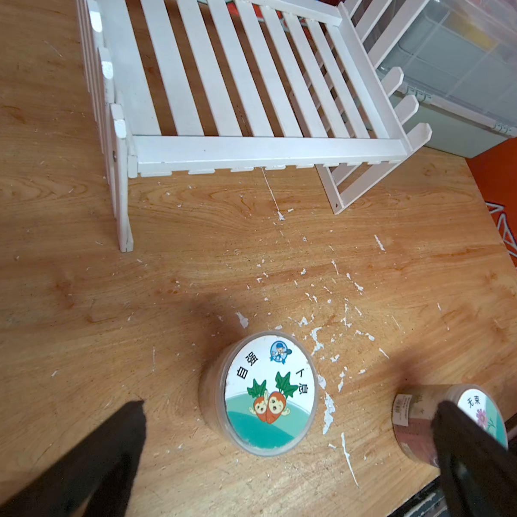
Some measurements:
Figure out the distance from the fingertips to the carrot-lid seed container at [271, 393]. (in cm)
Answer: 13.8 cm
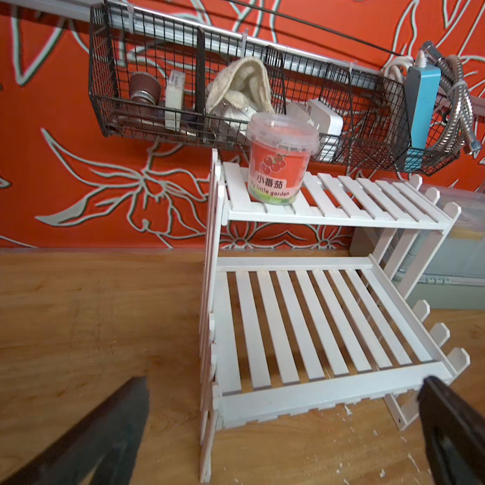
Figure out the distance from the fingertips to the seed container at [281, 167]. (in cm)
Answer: 18.9 cm
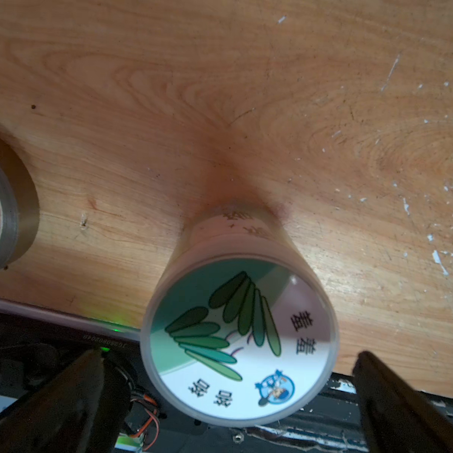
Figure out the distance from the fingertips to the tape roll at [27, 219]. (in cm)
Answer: 15.7 cm
